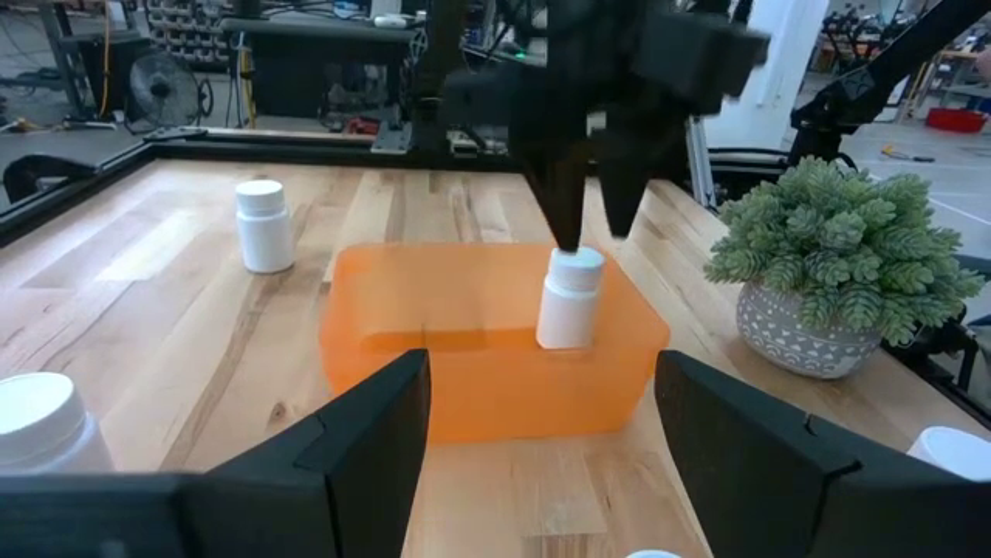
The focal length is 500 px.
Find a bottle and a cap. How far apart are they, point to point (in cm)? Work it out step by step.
Bottle: at (264, 211), depth ≈ 40.9 cm
Cap: at (42, 411), depth ≈ 19.3 cm
Difference in the image plane ≈ 11.0 cm
Depth difference = 40.9 - 19.3 = 21.6 cm
Total distance = √(difference in the image plane² + depth difference²) = √(11.0² + 21.6²) = 24.2 cm
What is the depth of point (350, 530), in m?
0.063
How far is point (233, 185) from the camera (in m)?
0.595
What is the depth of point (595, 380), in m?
0.271
